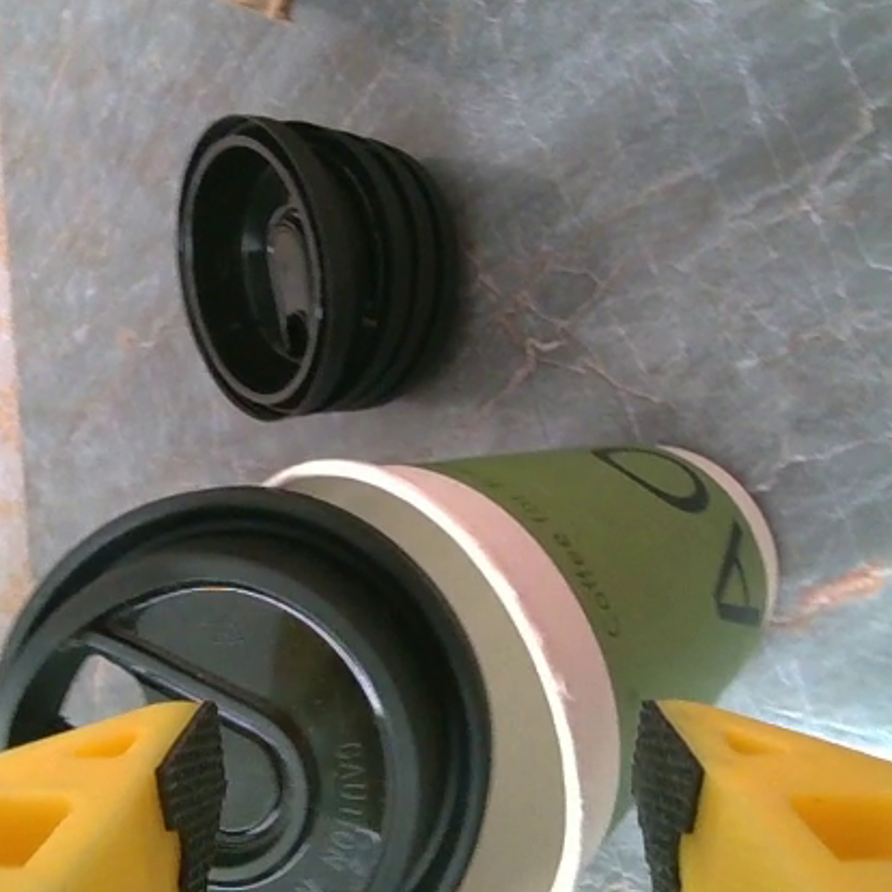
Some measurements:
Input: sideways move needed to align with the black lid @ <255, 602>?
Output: 26 millimeters left
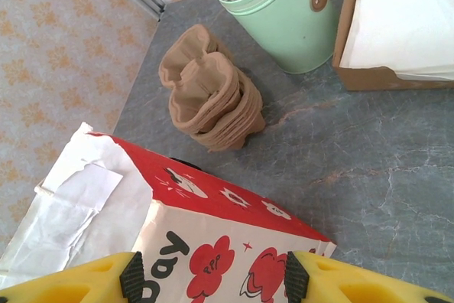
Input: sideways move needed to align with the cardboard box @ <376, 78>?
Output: 180 millimeters right
